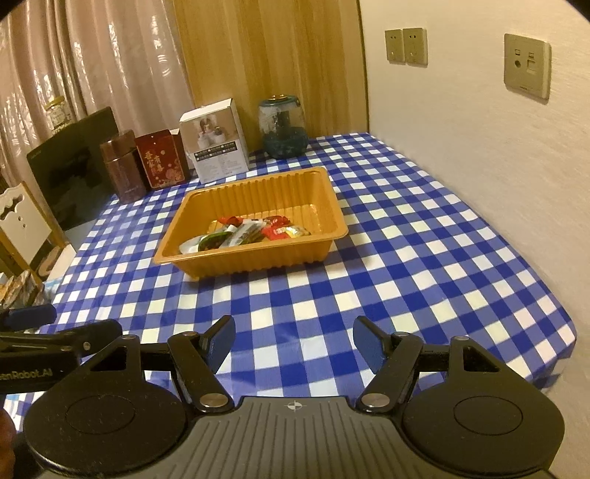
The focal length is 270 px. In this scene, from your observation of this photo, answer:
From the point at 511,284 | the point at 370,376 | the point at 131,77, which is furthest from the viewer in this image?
the point at 131,77

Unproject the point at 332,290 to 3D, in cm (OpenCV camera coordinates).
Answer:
(4.9, 4.7, 35.8)

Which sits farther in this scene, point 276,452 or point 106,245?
point 106,245

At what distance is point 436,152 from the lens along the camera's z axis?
1.677ft

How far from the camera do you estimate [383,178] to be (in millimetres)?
568

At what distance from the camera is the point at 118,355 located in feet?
0.24

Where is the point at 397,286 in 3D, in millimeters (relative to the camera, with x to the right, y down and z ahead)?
(135, 42, 344)

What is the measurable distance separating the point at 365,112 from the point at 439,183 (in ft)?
1.32

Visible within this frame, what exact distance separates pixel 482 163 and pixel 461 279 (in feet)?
0.73

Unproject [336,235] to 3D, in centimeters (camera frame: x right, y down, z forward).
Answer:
(5.2, -2.4, 34.0)

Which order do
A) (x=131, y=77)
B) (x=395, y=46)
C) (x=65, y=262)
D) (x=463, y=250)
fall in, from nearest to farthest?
1. (x=463, y=250)
2. (x=395, y=46)
3. (x=65, y=262)
4. (x=131, y=77)

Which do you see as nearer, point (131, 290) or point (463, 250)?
point (463, 250)

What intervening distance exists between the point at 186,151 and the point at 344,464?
74.8cm

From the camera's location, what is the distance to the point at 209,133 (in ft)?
1.98

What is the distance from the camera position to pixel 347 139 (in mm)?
769

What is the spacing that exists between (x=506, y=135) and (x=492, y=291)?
9.56 inches

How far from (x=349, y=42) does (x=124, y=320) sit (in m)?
0.87

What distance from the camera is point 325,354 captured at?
11.38 inches

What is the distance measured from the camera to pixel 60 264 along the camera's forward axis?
1.07 metres

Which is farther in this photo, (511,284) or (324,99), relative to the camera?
(324,99)

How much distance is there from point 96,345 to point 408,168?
0.65 metres

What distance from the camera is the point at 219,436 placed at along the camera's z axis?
45mm

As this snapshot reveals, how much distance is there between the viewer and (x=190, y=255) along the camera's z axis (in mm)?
352
